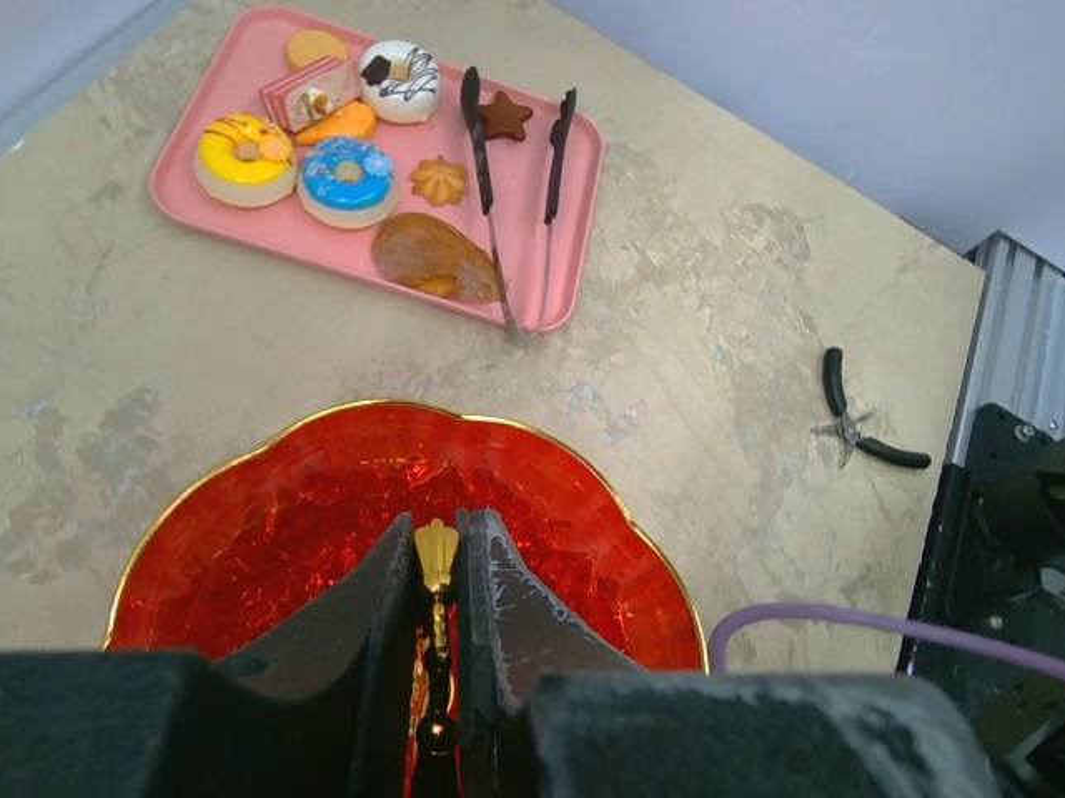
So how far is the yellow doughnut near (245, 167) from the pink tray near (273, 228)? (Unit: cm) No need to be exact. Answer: 4 centimetres
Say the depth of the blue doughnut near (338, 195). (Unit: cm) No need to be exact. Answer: 49 centimetres
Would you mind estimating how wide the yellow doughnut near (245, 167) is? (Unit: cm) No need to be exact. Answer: 6 centimetres
